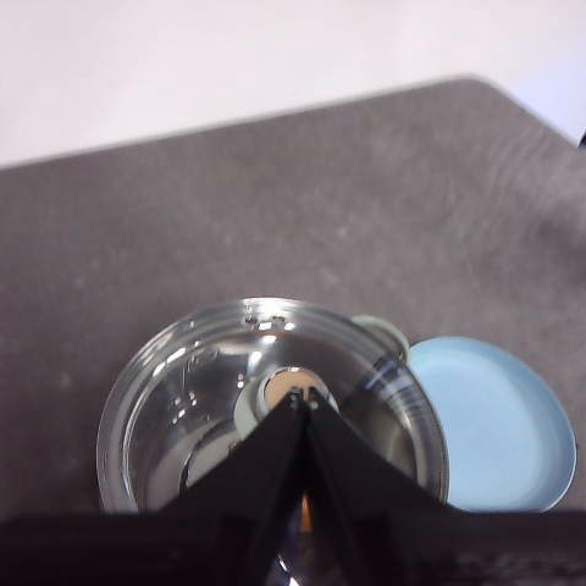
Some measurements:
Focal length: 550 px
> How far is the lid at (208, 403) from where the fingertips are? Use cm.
Roughly 34.2 centimetres
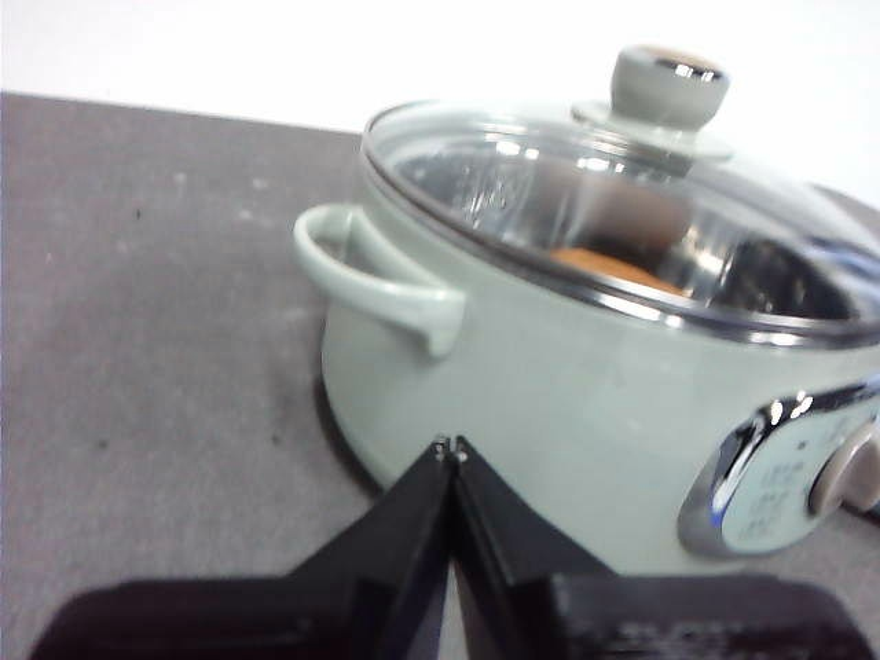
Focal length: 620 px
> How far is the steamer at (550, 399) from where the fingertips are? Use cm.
Roughly 7.5 centimetres
